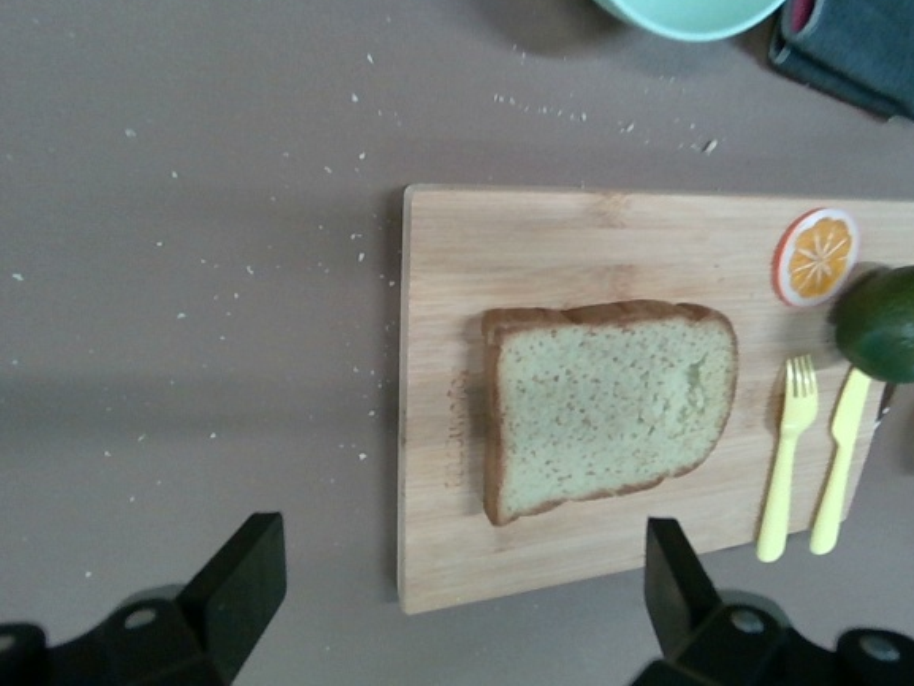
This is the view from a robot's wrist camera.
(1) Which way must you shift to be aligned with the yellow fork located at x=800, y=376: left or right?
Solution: right
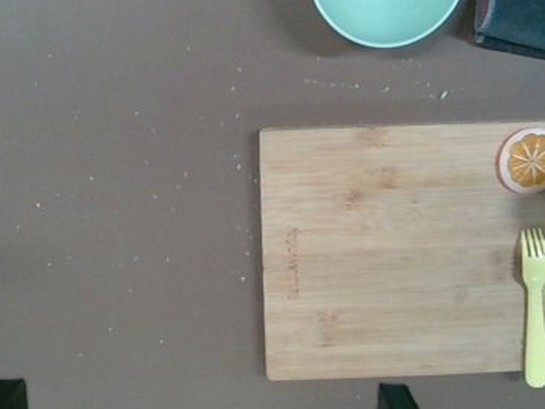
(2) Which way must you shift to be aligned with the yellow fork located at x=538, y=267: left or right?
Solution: right
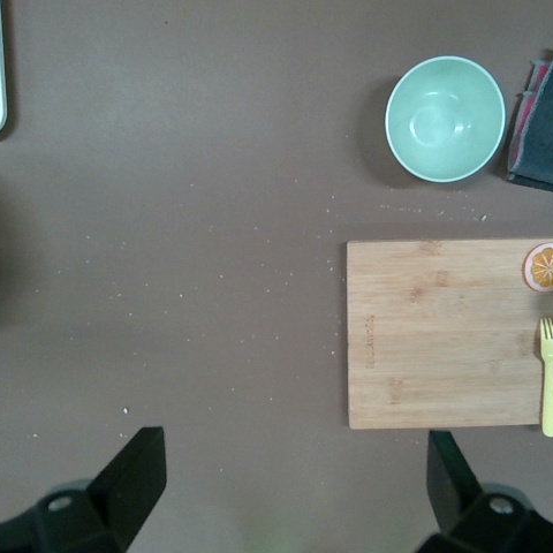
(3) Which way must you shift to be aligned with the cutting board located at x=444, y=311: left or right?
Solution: right
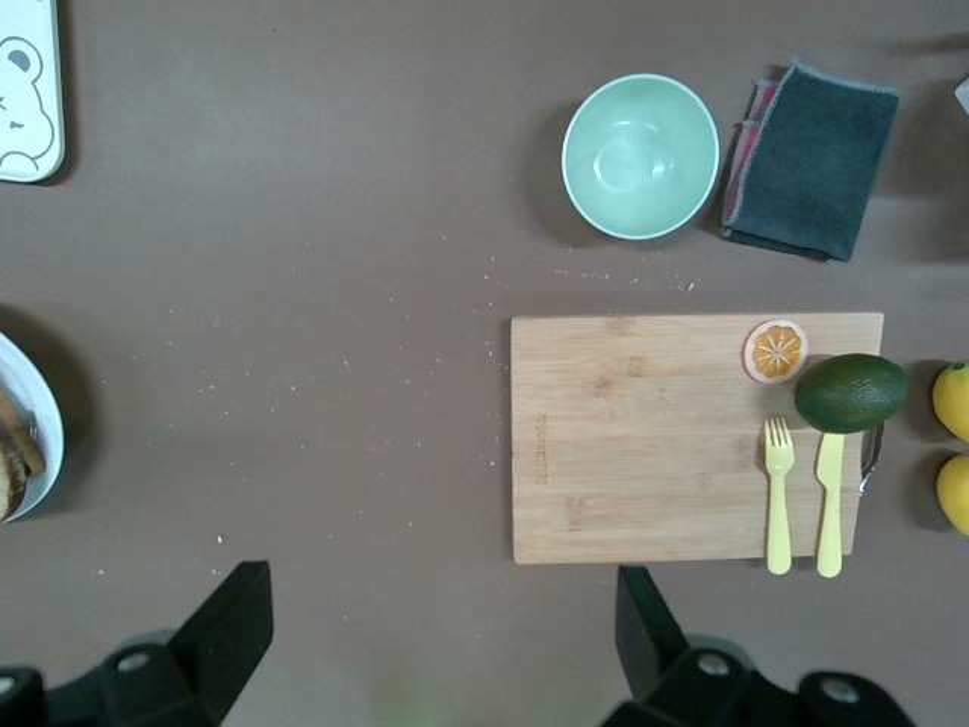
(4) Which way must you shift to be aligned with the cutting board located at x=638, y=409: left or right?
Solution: right
